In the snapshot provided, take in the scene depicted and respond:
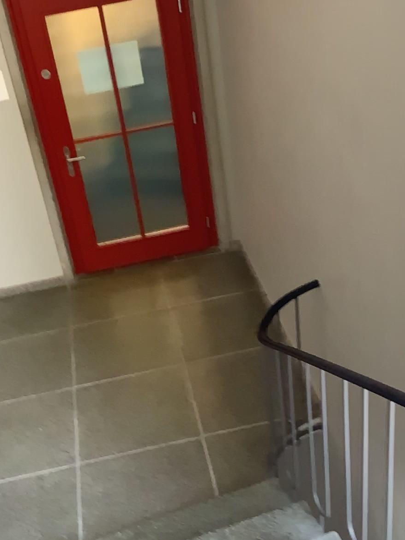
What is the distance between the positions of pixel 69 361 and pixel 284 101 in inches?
92.0

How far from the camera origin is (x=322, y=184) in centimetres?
331

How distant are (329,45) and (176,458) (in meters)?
2.36

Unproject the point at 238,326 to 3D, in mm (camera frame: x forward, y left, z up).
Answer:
(4985, -246, -384)

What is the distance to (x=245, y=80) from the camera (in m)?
4.47

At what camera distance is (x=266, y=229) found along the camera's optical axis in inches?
180

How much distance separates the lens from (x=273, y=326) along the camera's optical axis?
448 centimetres

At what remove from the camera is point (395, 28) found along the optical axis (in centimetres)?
222

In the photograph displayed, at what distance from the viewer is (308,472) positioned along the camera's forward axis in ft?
11.5

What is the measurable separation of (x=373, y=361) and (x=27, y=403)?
2.45 meters

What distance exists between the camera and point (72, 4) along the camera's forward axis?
4866 mm

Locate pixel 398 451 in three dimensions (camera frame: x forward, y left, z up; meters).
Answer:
(2.54, -0.67, -0.62)

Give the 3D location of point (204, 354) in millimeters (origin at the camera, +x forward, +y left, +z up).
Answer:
(4803, -12, -552)

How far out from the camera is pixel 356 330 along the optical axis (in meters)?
3.19

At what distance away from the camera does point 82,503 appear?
385 centimetres
